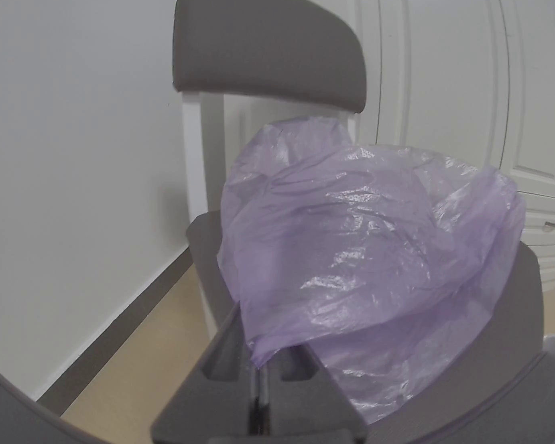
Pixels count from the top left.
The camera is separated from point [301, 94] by 0.305 m.
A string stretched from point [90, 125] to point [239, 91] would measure 0.363 m.
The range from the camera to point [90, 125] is 0.317 m.
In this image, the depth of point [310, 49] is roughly 0.276 m.
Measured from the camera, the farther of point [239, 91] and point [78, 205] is point [78, 205].
